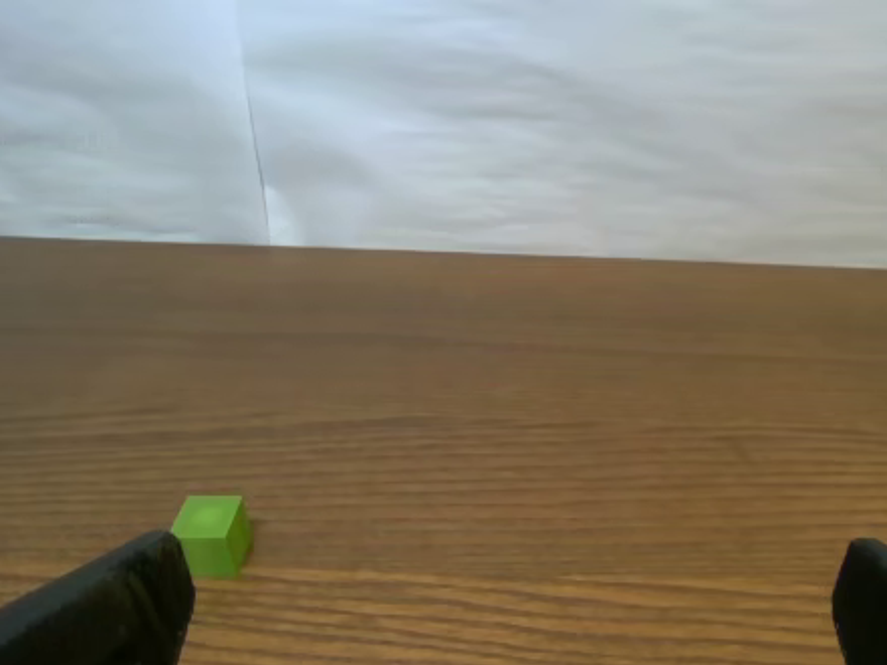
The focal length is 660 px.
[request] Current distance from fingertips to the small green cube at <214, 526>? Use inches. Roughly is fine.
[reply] 10
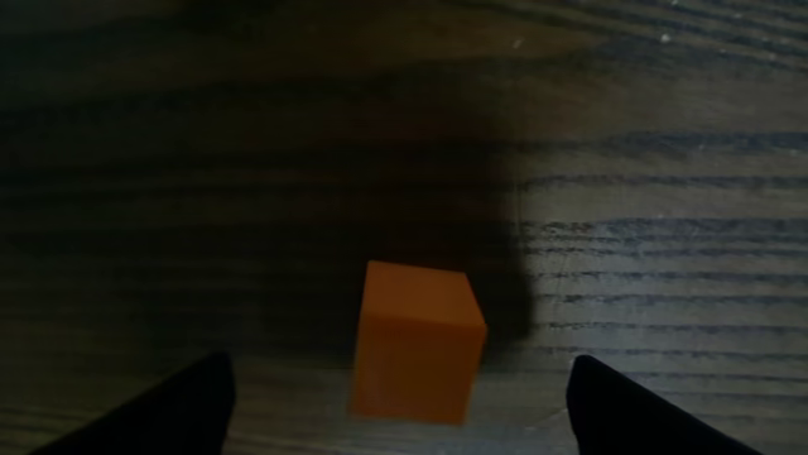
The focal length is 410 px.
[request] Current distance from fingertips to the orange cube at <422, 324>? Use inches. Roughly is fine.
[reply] 1
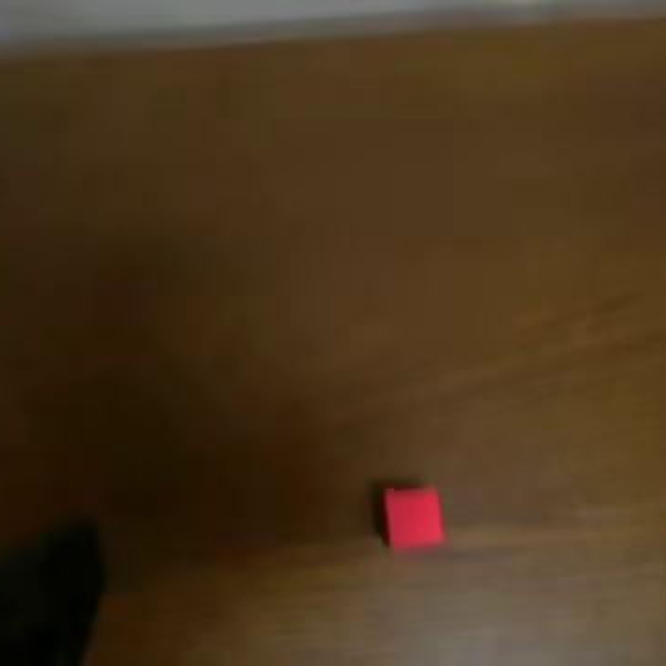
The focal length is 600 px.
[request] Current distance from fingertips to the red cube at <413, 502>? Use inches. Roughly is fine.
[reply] 9
